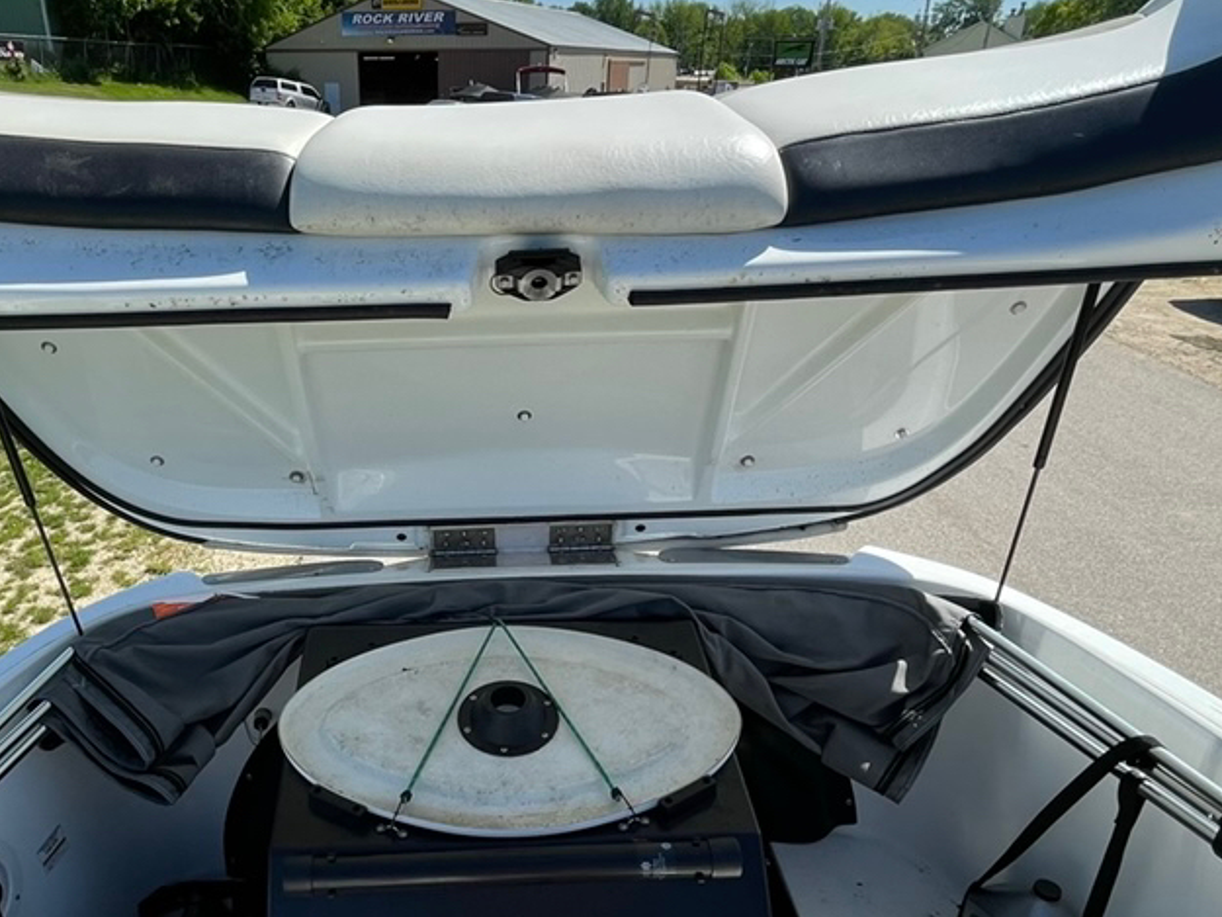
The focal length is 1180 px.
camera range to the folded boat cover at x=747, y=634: 1.69 meters.
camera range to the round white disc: 1.42 meters.
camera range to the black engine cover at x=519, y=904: 1.34 meters.
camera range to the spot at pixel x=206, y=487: 1.73 meters.
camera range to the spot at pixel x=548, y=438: 1.68 meters.
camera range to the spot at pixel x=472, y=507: 1.71 meters.
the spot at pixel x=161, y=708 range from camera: 1.63 meters.
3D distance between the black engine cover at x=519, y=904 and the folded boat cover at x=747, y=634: 0.56 meters.
